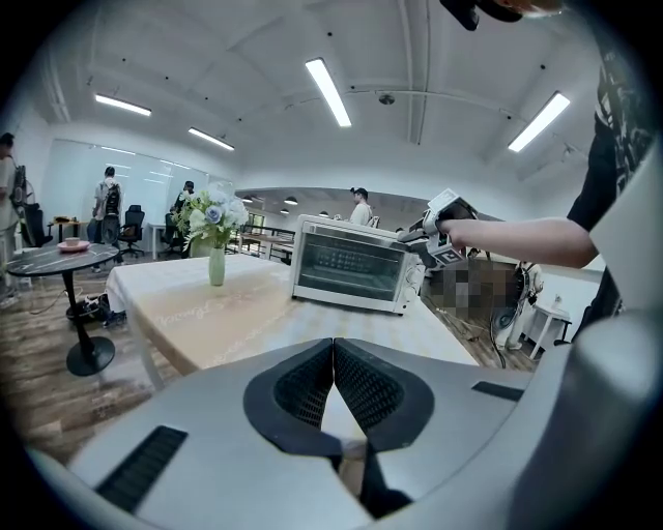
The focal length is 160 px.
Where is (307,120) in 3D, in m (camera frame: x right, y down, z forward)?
(-0.608, -3.450, 2.977)

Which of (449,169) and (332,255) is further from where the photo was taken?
(449,169)

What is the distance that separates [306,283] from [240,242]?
14.829 feet

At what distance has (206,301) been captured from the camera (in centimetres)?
37.3

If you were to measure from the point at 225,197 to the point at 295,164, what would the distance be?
13.939 ft

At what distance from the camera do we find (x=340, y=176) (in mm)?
3495

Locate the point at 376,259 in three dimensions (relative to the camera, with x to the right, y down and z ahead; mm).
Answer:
(140, -12, 484)

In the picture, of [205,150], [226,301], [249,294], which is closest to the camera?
[226,301]

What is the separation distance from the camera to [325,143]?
3402mm

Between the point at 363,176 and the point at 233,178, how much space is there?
14.016ft

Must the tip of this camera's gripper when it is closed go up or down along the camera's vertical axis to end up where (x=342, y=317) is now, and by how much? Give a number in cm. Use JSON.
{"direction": "down", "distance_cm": 11.4}

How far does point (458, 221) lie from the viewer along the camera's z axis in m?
0.25

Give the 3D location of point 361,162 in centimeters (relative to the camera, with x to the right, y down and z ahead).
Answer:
(67.2, -238.5, 327.5)

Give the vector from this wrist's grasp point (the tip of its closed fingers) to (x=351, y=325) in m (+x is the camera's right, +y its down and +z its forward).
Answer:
(0.047, 0.126, 0.319)

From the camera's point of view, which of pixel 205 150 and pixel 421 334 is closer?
pixel 421 334

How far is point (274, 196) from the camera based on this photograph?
507.2 cm

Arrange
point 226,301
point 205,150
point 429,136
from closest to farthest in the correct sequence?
1. point 226,301
2. point 429,136
3. point 205,150

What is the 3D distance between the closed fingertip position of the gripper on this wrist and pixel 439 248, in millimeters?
250

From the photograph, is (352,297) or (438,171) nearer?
(352,297)

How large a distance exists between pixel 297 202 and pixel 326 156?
1.86m

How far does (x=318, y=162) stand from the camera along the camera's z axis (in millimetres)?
3576

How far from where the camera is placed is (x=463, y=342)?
181.8 centimetres

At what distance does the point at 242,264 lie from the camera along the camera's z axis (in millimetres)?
822

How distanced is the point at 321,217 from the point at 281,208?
17.357 ft

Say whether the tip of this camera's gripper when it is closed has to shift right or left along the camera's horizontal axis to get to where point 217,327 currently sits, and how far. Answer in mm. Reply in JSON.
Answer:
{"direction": "left", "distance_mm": 265}

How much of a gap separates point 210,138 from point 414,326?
5121 mm

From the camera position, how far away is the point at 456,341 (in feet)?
1.29
